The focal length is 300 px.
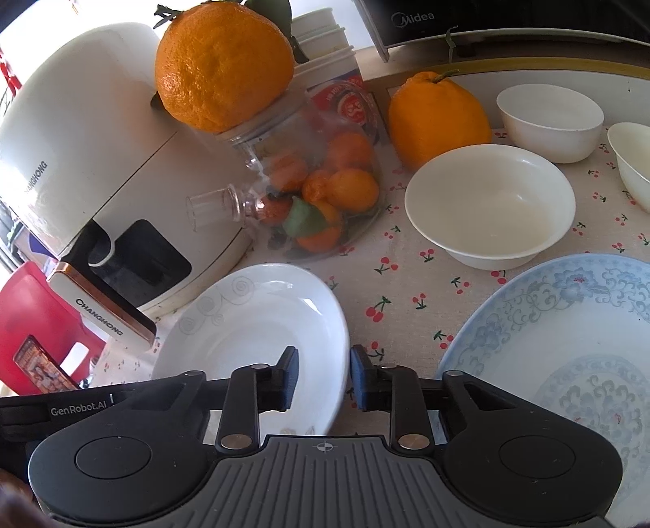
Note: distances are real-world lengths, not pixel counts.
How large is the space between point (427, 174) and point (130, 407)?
0.715 feet

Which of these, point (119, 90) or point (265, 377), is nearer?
point (265, 377)

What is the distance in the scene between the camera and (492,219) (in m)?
0.198

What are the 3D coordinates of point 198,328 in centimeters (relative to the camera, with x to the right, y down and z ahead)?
(-10.9, 4.1, 24.2)

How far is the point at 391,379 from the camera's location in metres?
0.092

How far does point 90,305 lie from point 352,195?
234 mm

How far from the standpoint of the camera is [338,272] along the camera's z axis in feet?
0.749

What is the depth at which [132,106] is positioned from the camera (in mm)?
179

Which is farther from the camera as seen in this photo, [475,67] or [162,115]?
[475,67]

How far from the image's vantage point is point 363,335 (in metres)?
0.190

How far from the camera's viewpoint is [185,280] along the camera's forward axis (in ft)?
0.887

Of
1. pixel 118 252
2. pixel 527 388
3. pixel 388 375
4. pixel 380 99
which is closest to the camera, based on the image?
pixel 388 375

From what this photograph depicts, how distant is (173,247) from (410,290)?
0.202 m

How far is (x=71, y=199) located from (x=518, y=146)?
396 millimetres

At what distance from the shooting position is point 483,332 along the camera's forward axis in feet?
0.420

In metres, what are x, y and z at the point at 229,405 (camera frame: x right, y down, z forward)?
(-0.025, 0.032, 0.071)

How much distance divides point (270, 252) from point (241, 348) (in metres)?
0.101

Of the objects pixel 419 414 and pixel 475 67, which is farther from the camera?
pixel 475 67

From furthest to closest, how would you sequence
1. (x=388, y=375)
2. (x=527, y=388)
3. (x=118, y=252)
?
(x=118, y=252)
(x=527, y=388)
(x=388, y=375)

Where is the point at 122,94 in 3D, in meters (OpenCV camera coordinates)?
(-0.167, -0.152, 0.171)

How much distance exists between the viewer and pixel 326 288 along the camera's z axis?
186 millimetres

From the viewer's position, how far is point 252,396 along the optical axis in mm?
76

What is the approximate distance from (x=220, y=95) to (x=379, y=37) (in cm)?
17.5
